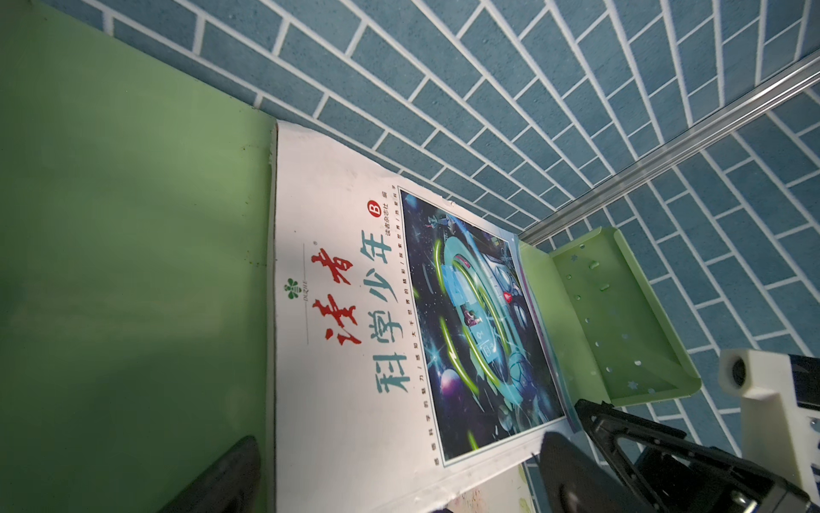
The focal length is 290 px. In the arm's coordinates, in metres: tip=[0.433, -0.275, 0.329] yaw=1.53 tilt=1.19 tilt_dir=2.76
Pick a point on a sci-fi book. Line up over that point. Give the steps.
Sci-fi book: pixel (417, 396)
Going straight down, the gripper lands at: (348, 455)
Offset right in the picture ≈ 0.039 m
Offset up in the picture ≈ 0.027 m
Picture right, in the arm's axes = (cos(yaw), sin(yaw)) = (cos(1.53), sin(1.53)) = (0.041, 0.999)
Picture up, in the arm's axes = (-sin(yaw), cos(yaw)) = (-0.999, 0.041)
Move = offset right × picture right + offset up × picture up = 0.039 × (0.041, 0.999) + 0.027 × (-0.999, 0.041) = (-0.025, 0.040) m
Goal = tip + move = (0.433, -0.275) + (-0.025, 0.040) = (0.408, -0.235) m
Distance to move = √((-0.025)² + 0.040²) = 0.047 m
Lined up before moving (within 0.02 m)? 0.047 ≥ 0.02, so no
